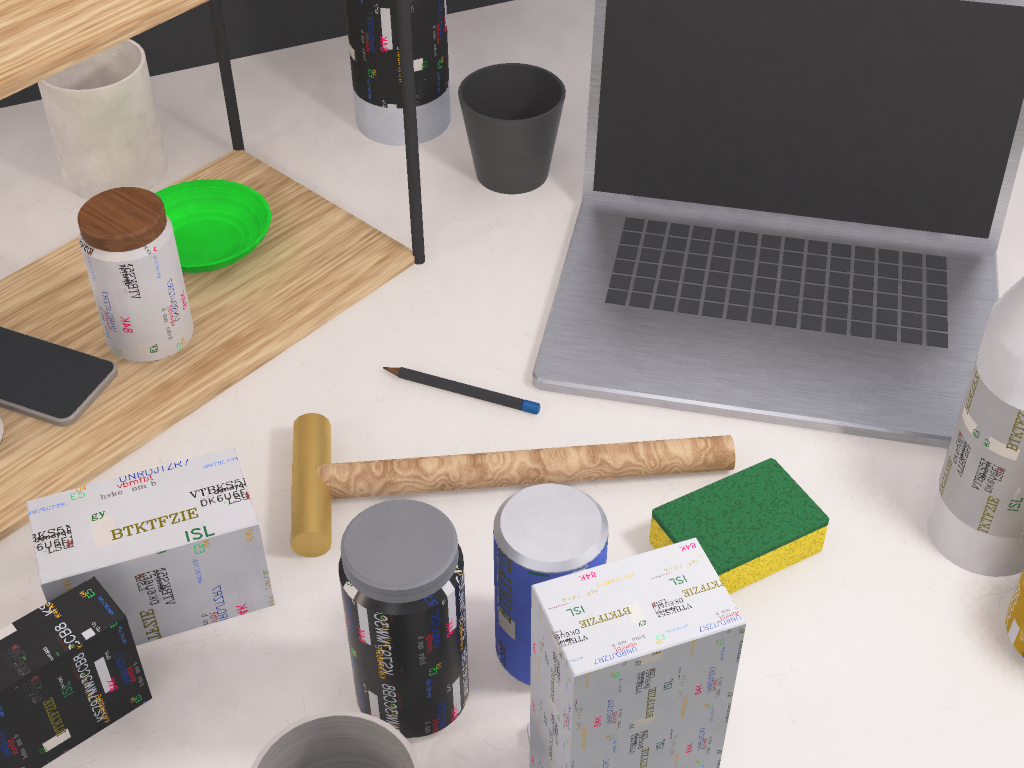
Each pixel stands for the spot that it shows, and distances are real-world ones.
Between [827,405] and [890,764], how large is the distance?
0.287m

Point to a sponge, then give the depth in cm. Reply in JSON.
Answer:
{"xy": [745, 524], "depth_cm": 92.0}

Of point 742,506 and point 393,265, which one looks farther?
point 393,265

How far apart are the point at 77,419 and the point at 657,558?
498 millimetres

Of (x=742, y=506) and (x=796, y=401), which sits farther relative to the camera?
(x=796, y=401)

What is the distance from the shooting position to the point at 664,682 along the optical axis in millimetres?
702

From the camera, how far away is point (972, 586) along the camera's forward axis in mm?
925

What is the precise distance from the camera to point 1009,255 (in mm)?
1171

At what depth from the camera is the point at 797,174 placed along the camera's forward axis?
3.795 ft

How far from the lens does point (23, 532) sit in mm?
960

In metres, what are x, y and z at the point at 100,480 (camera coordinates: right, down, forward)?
(-0.289, 0.068, 0.994)

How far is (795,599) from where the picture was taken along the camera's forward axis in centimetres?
91.8

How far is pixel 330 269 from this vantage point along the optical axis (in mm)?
1149

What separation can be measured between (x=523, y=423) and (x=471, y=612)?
0.173m

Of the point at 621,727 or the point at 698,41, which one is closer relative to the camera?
the point at 621,727

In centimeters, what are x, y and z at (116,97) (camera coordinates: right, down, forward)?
(-32.6, -23.6, 116.5)

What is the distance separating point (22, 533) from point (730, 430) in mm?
500

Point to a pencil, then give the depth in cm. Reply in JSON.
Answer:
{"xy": [465, 389], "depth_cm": 104.8}

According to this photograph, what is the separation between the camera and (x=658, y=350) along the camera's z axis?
1.071 metres
